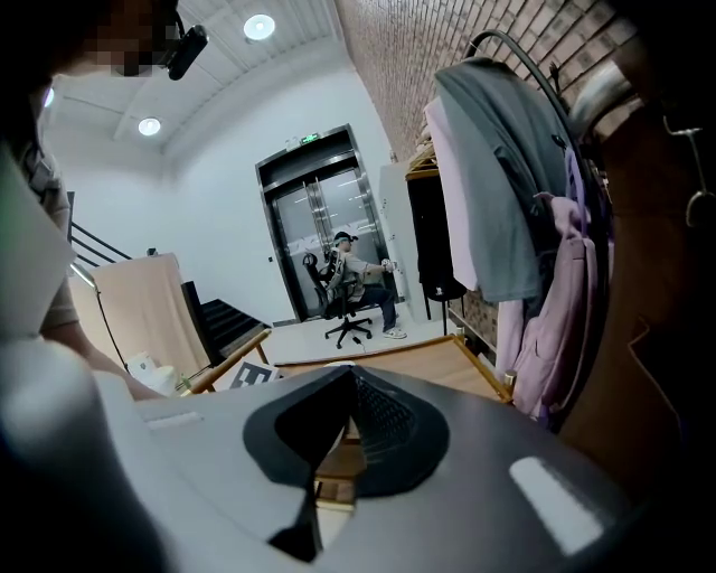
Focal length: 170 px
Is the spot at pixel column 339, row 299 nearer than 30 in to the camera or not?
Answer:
no
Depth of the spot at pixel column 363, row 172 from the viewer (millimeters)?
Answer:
It's 2481 mm away.
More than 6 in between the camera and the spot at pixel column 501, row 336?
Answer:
yes
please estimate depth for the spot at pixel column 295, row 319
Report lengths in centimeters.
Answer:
It's roughly 317.2 cm from the lens.
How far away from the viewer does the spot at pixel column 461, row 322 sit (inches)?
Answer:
Maybe 60.8 in.
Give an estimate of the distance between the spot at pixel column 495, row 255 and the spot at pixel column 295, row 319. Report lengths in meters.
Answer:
It comes to 3.337 m.
